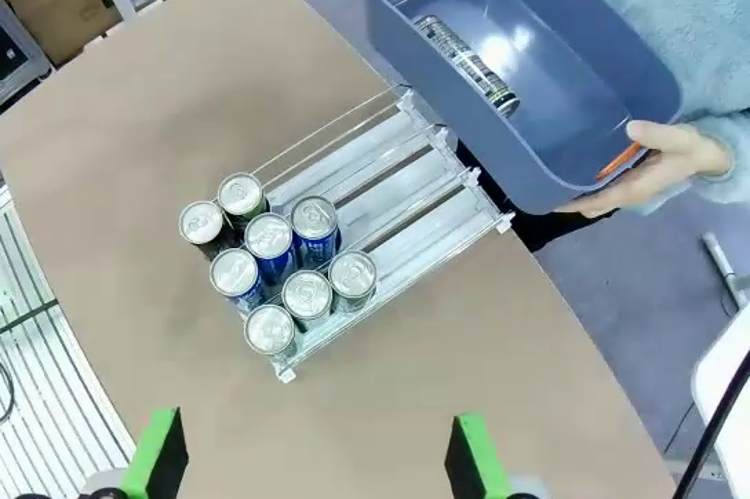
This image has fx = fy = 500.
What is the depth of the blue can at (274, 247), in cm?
53.7
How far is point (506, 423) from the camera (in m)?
0.605
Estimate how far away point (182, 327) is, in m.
0.656
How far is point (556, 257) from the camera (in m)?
1.568
